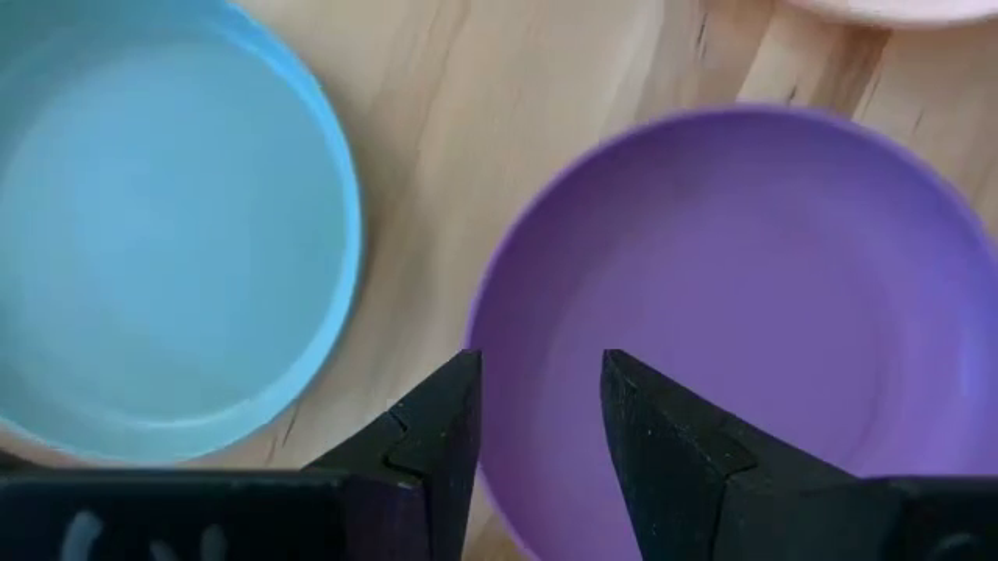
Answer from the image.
Question: To reach the teal plate at <181, 220> from the image centre, should the gripper move away from or towards the image's right edge?
Answer: Away from.

Question: Which half of the photo should I crop off to remove the part of the purple plate at <750, 248>, right or left?
Answer: Right.

